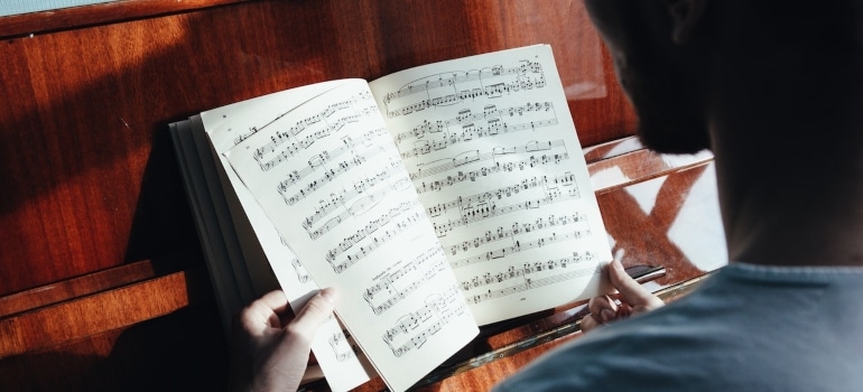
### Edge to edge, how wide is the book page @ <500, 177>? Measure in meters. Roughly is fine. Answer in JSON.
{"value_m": 0.2}

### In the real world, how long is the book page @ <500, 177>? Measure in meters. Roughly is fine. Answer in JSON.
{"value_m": 0.3}

